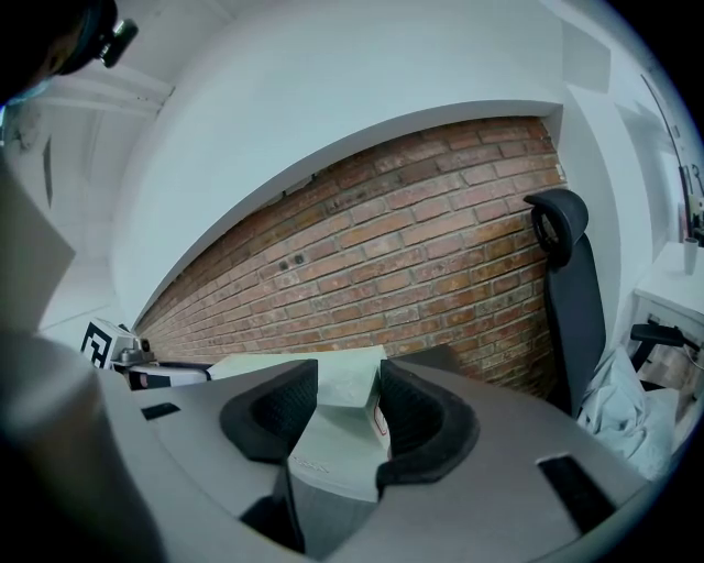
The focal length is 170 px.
<question>Depth of the point at column 418, row 275 from the viewer? Report lengths in meters. Round it. Leave out the unit.</question>
<answer>0.49</answer>
<question>Depth of the point at column 322, row 140 from the viewer? Report lengths in meters. Round it. Leave out the unit.</question>
<answer>0.34</answer>
<question>Depth of the point at column 444, row 249 from the viewer? Report lengths in meters. Round it. Leave out the unit.</question>
<answer>0.45</answer>
<question>Depth of the point at column 332, row 194 from the viewer? Report lengths in meters. Round it. Leave out the unit.</question>
<answer>0.50</answer>
<question>Depth of the point at column 391, row 353 from the viewer? Report lengths in meters. Round it. Leave out the unit.</question>
<answer>0.55</answer>
<question>Depth of the point at column 339, row 217 from the viewer? Report lengths in meters. Round it. Leave out the unit.</question>
<answer>0.51</answer>
